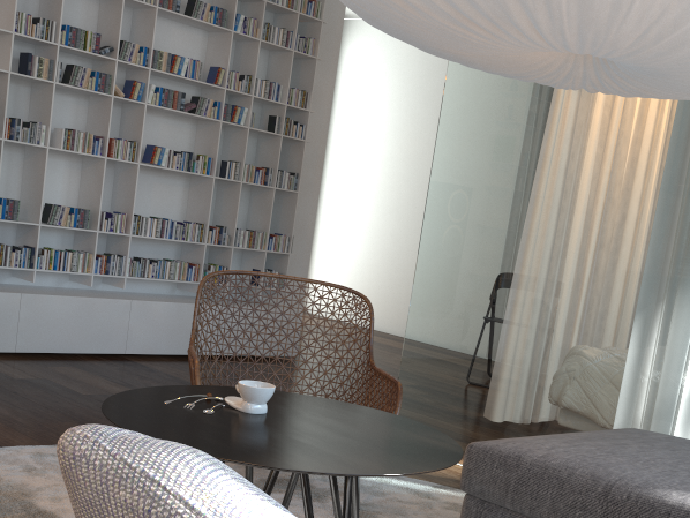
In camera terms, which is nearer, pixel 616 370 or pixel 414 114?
pixel 616 370

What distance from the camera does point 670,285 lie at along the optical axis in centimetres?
369

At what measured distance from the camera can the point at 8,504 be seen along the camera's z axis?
2981 mm

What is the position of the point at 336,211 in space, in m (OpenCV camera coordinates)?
(-0.07, -0.44, 9.75)

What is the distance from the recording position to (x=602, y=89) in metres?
2.94

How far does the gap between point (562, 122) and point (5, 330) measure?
2.99 meters

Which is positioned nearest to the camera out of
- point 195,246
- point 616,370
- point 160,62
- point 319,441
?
point 319,441

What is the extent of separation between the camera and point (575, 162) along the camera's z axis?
404 cm

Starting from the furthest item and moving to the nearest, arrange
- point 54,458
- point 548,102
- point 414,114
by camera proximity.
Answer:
point 414,114 → point 548,102 → point 54,458

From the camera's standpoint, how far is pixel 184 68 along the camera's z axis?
19.8 feet

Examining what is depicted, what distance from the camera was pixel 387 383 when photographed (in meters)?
3.61

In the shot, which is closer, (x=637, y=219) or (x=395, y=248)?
(x=637, y=219)

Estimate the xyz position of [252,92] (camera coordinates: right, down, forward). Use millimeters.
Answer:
(-547, -984, 6362)

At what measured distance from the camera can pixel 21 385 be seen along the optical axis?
467 centimetres

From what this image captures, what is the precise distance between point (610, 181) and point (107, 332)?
3.02 m

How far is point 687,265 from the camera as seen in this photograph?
365 cm

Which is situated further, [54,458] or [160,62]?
[160,62]

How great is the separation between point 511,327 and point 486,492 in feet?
4.82

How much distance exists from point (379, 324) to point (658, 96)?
6.47 m

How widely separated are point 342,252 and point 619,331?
593cm

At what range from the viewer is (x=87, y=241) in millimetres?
5811

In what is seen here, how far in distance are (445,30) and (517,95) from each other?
1795mm

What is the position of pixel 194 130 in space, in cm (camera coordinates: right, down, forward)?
(-90, -76, 638)
